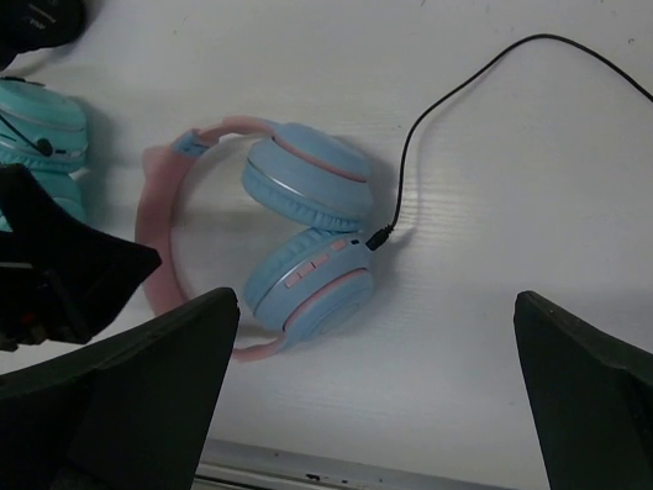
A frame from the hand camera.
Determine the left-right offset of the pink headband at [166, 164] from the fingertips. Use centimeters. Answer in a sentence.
The left-right offset of the pink headband at [166, 164] with respect to the end effector is 17.4 cm to the left.
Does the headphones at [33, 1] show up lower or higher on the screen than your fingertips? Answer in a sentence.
In the image, the headphones at [33, 1] appears higher than the fingertips.
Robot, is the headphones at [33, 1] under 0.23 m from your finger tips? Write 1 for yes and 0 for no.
0
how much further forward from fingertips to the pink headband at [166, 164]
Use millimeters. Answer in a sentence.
Along the tool axis, the pink headband at [166, 164] sits beyond the tool tip by 207 mm.
